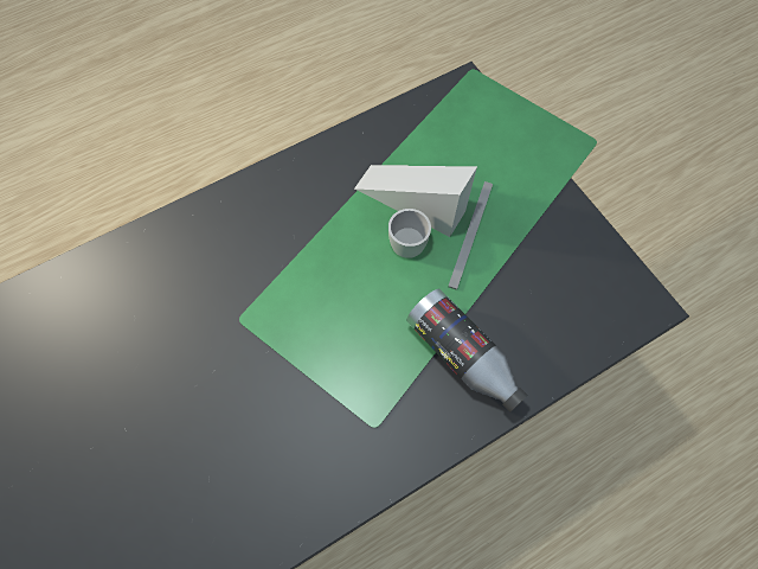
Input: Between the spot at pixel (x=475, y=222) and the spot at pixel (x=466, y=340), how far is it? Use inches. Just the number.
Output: 8
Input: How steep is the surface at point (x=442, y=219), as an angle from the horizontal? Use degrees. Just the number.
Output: 90
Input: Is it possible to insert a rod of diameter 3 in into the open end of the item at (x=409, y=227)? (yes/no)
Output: No
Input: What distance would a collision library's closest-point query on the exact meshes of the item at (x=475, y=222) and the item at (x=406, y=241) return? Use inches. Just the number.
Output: 2
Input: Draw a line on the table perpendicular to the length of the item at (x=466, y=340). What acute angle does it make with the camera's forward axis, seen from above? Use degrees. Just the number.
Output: 49
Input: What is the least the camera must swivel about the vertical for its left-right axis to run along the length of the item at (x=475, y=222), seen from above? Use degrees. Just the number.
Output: 70
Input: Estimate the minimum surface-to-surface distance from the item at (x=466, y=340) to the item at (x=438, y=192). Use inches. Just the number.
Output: 4
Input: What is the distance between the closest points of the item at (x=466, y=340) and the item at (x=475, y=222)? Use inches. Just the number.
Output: 1
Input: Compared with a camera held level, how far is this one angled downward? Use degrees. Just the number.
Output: 66
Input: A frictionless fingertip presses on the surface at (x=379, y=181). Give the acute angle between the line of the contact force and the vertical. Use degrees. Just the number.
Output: 35
